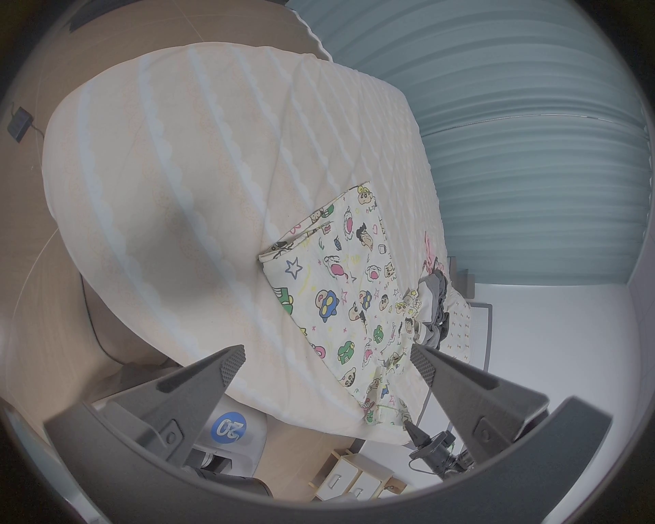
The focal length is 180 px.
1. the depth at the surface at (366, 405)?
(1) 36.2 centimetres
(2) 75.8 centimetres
(1)
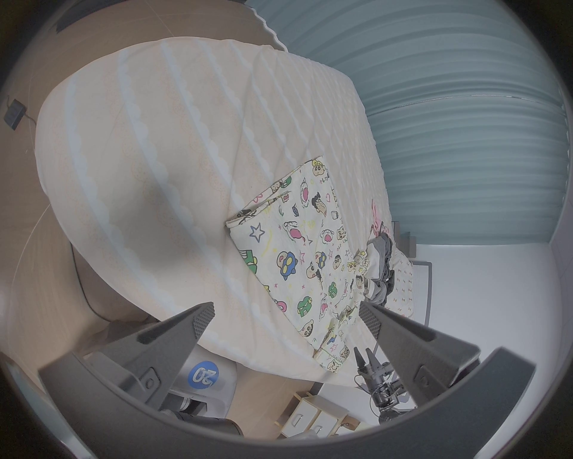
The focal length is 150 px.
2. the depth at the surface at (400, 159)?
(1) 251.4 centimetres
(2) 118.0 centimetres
(2)
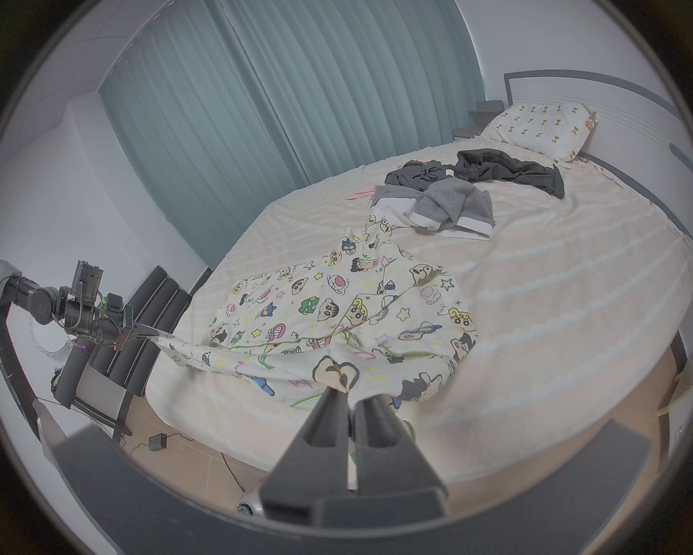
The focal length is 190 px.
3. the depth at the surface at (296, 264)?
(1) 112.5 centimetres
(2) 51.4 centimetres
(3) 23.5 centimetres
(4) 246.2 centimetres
(2)
